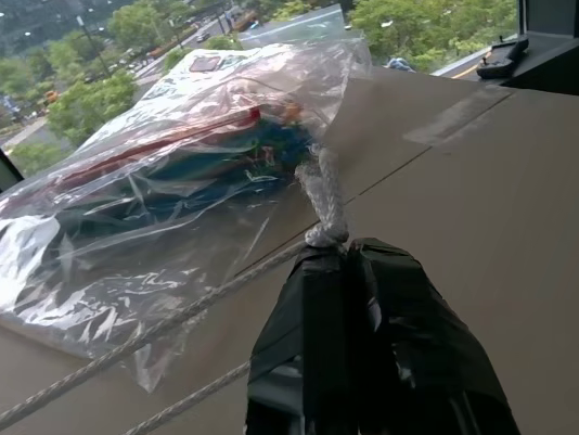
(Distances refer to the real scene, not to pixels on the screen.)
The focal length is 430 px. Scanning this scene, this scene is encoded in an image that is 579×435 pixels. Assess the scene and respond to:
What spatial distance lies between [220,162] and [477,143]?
189 mm

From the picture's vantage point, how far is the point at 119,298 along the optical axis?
0.269 metres

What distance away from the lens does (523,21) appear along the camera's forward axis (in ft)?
3.080

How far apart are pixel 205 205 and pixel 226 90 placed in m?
0.142

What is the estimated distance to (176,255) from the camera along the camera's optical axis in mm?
287

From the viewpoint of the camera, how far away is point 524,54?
2.715 ft

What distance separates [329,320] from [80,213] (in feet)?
0.950

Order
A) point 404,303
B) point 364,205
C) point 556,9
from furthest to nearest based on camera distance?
point 556,9, point 364,205, point 404,303

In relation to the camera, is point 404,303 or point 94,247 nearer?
point 404,303

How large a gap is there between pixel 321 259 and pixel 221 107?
0.307m

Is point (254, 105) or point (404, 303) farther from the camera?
point (254, 105)

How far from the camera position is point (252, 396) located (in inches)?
2.41

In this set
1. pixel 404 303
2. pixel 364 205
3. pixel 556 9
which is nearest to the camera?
pixel 404 303

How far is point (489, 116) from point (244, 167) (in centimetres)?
19.7

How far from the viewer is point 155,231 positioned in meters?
0.307

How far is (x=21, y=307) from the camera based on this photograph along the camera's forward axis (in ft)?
0.970

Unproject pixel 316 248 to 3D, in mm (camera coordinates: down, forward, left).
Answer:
(7, 90, -6)

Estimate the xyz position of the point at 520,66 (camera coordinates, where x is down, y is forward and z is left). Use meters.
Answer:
(-0.288, 0.800, -0.443)

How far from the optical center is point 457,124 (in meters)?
0.342

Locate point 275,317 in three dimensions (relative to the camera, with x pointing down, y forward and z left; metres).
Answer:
(0.017, 0.072, 0.002)

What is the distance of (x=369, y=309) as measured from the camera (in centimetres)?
7.0

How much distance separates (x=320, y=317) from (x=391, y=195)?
23.4 cm
